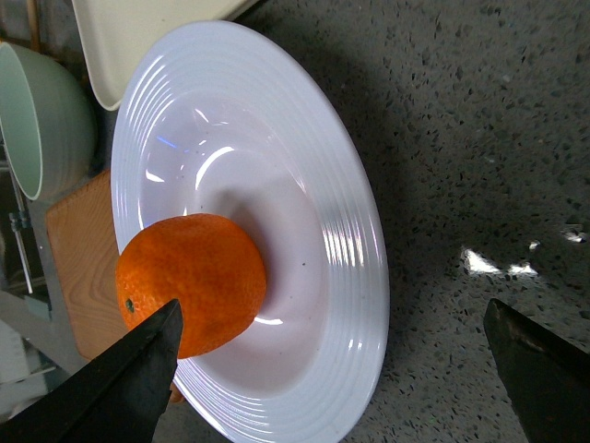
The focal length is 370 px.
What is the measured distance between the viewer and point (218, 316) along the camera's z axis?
0.173 meters

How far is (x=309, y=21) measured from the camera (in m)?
0.159

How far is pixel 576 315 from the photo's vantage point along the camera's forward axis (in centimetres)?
11.5

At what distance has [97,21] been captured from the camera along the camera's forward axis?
0.970ft

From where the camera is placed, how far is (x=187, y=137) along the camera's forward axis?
0.212 meters

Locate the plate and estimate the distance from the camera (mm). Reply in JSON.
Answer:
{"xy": [355, 232], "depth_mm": 128}

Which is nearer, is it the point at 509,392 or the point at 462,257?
the point at 509,392

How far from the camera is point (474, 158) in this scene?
0.125m

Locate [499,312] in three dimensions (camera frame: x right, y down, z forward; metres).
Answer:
(0.054, 0.023, 0.097)

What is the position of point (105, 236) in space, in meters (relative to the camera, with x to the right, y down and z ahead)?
(-0.189, 0.010, 0.362)

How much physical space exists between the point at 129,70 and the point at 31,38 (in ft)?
0.809

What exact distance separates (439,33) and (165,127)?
0.498 ft

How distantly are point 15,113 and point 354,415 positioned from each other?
419 millimetres

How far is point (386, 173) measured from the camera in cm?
14.8

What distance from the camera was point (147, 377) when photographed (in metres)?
0.081

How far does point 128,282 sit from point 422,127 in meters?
0.143

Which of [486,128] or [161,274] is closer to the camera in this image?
[486,128]

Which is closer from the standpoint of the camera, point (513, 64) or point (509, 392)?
point (509, 392)
